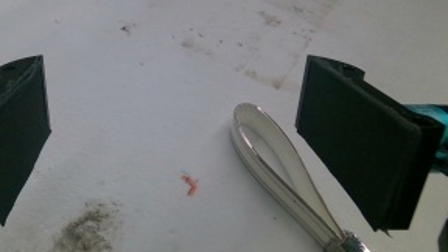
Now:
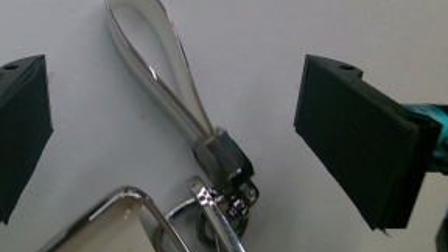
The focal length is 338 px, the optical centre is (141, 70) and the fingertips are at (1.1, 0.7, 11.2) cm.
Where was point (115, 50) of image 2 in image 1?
[242, 162]
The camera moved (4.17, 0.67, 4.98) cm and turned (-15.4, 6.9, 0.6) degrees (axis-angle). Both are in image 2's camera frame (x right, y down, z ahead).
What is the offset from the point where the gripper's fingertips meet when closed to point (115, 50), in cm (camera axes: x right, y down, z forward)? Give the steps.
Match in image 1: (242, 162)
Lens distortion: small
With the camera's turn undone = (242, 162) rotated by (15.4, -6.9, -0.6) degrees = (197, 67)
Parallax in x = 197 - 115 = 82 px
Pixels from centre = 197 - 141 = 56 px
Depth = (focal length * move right - pixels from centre * move ahead) / parallax = (338 * 4.17 - 56 * 4.98) / 82 = (1409.46 - 278.88) / 82 = 1130.58 / 82 = 13.8 cm
Right of the camera = (x - centre x) * depth / focal length = (115 - 141) * 13.8 / 338 = -1.1 cm
Down from the camera = (y - centre y) * depth / focal length = (50 - 70) * 13.8 / 338 = -0.8 cm
Offset = (right, down, depth) - fingertips = (-1.1, -0.8, 13.8) - (1.1, 0.7, 11.2) = (-2.2, -1.5, 2.6) cm
Is that point where the fingertips would close? no
